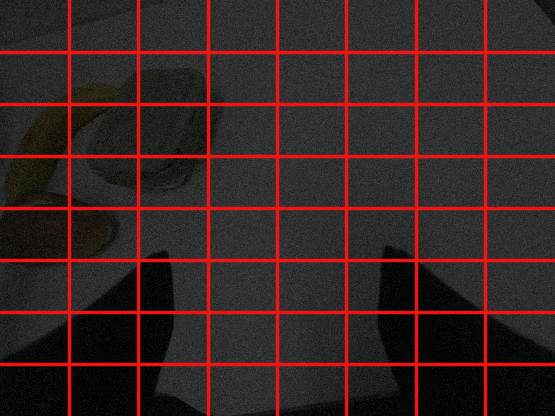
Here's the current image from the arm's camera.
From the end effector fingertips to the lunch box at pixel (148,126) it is 34 cm.
